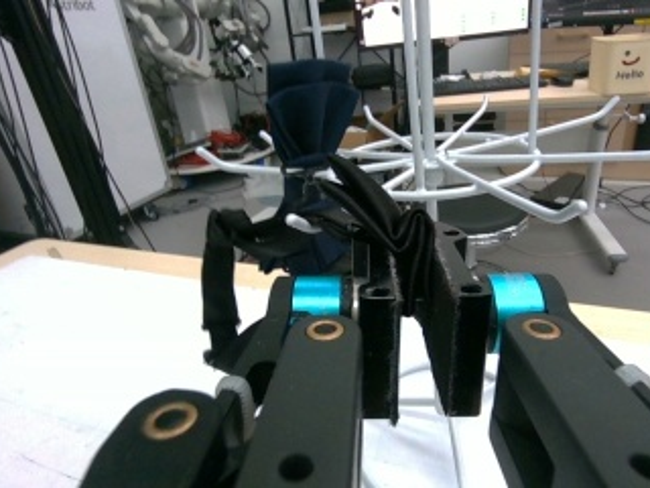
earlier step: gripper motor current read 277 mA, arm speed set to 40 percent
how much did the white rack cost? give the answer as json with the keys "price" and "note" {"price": null, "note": "can't tell the price from a photo"}
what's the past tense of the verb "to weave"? the usual past tense of "weave" is "wove".
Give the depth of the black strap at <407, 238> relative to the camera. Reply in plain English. That's 111 mm.
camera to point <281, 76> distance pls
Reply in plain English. It's roughly 191 mm from the lens.
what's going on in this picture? a black gripper is holding a piece of shiny black material in front of a white rack with curved arms, in a cluttered lab or workshop.
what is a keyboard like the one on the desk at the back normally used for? it's normally used for typing text and commands into a computer.
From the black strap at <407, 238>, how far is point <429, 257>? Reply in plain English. 10 mm or so.
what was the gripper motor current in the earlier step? the gripper motor current was 277 mA.
